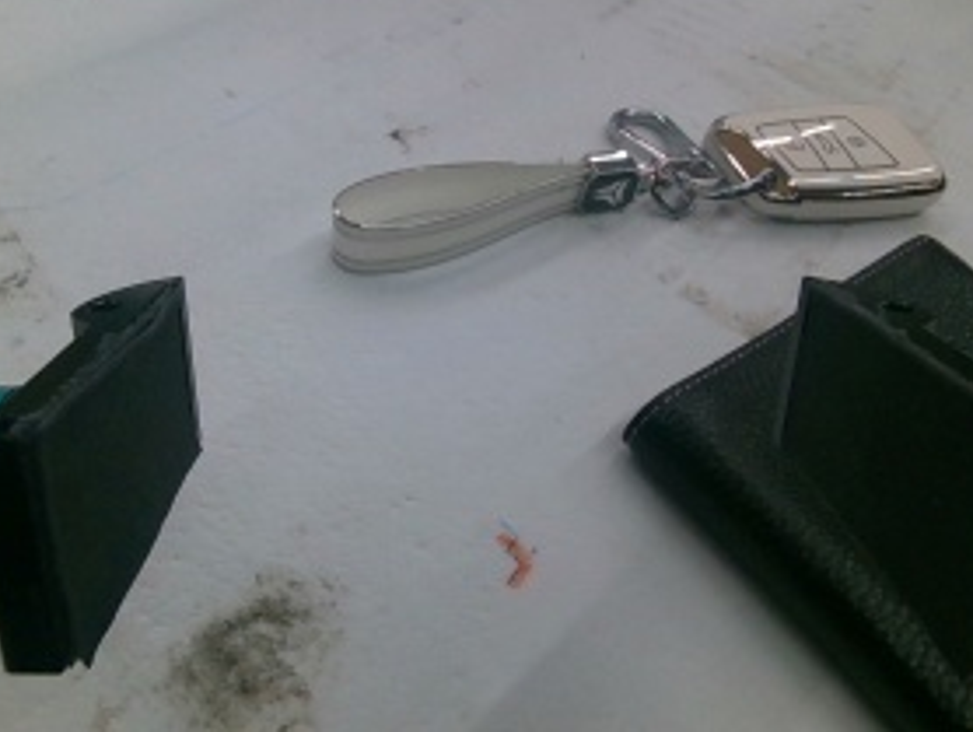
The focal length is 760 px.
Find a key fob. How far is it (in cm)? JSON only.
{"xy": [848, 166], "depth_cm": 22.5}
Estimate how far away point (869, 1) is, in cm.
32.8
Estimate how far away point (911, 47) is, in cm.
30.6
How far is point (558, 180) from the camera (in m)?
0.21
